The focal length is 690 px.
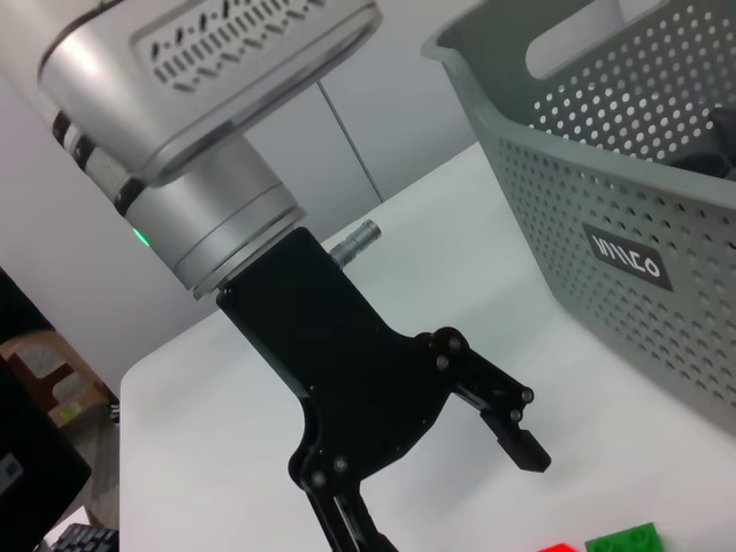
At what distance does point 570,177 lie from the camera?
0.321 m

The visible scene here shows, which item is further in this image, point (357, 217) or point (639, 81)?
point (357, 217)

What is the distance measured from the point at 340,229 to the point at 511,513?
49.4cm

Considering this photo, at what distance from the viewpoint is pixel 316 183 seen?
0.782 meters

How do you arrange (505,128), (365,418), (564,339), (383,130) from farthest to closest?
(383,130), (564,339), (505,128), (365,418)

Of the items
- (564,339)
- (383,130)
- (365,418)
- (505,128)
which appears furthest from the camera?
(383,130)

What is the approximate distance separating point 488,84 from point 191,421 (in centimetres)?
35.7

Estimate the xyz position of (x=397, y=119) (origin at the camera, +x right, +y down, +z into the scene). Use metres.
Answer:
(0.025, -0.180, 0.779)

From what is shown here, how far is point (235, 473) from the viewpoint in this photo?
19.58 inches

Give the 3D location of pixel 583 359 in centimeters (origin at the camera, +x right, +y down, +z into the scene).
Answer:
(12.6, 4.8, 42.4)

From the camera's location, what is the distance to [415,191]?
0.748m

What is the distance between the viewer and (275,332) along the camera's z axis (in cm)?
26.3

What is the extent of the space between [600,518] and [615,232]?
0.445 ft

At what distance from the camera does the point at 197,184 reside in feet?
0.814

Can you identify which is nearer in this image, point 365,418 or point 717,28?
point 365,418

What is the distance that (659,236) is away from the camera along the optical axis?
27.9cm

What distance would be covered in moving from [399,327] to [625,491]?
24.1cm

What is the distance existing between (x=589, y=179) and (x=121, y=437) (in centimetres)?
48.2

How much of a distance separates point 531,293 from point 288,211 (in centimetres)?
28.0

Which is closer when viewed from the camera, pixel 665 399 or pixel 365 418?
pixel 365 418

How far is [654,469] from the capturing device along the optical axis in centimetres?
34.1

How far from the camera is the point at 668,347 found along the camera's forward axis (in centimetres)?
33.4

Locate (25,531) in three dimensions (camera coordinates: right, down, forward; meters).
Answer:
(-0.375, 0.271, 0.754)
